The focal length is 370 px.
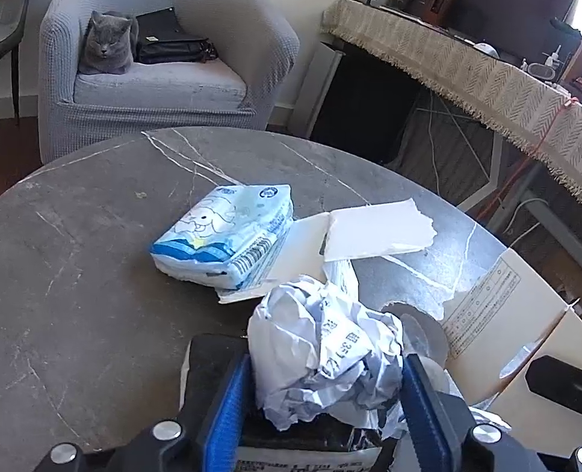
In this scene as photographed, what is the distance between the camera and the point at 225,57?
1.09 m

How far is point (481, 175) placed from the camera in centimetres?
133.4

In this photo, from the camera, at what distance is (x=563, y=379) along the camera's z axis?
0.391ft

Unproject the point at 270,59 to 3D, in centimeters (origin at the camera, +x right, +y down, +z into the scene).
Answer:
(-6.4, -48.4, 93.4)

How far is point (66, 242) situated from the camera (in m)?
0.18

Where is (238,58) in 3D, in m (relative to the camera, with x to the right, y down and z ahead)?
(-0.170, -0.546, 1.035)

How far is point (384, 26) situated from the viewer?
118.0 cm

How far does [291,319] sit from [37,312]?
128 millimetres

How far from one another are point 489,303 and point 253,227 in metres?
0.13

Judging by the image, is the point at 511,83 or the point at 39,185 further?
the point at 511,83

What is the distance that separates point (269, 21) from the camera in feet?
3.08

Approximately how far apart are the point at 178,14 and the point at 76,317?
134.9 centimetres

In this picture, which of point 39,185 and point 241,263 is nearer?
point 241,263

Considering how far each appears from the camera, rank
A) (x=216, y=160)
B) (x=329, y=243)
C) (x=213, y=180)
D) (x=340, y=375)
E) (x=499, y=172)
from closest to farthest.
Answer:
(x=340, y=375) < (x=329, y=243) < (x=213, y=180) < (x=216, y=160) < (x=499, y=172)

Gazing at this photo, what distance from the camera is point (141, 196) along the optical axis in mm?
232

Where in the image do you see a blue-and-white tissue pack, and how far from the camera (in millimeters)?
[223,236], 185 millimeters

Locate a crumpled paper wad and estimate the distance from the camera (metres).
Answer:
(321, 356), 0.098 metres

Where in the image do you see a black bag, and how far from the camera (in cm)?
[303,435], 10.8 cm

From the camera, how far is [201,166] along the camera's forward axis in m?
0.28

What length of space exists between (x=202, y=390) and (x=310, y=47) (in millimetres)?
1729
